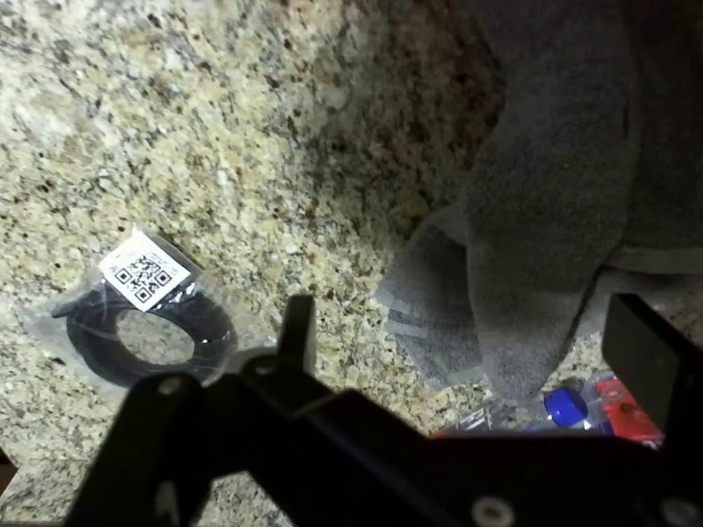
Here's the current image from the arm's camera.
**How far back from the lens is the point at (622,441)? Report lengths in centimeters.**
9.4 cm

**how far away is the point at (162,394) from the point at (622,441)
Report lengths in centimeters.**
8.5 cm

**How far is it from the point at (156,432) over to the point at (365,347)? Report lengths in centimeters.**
38.9 cm

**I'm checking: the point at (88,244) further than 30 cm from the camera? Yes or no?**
Yes

